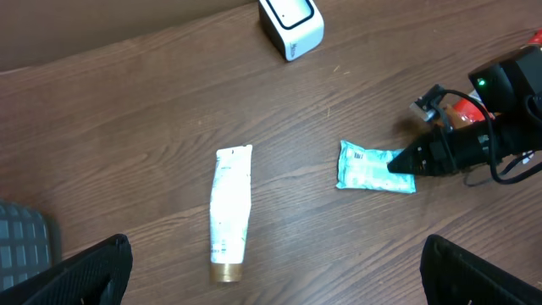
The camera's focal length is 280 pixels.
The estimated length of the white tube at (230, 211) is 21.6 centimeters.
By my estimate, the scanner at (290, 24) is 49.7 centimeters from the camera.
Width-wise, the white tube at (230, 211) comes in at 6.5 centimeters.
The teal packet at (371, 166) appears at a camera distance of 48.2 centimeters.
